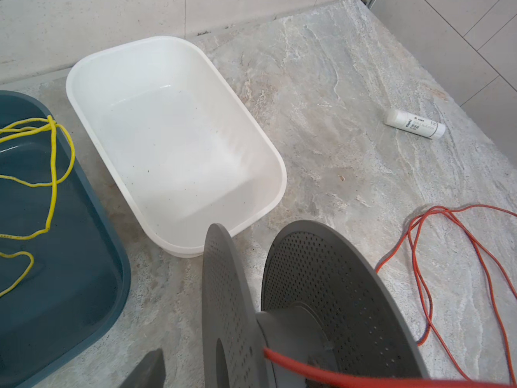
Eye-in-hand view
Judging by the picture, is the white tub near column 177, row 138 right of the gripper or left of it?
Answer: left
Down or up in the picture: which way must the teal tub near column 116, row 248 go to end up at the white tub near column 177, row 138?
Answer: up
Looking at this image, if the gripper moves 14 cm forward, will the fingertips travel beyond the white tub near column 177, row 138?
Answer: no
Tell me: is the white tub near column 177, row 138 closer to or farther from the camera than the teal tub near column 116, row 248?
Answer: farther
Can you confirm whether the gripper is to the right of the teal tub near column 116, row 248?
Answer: yes
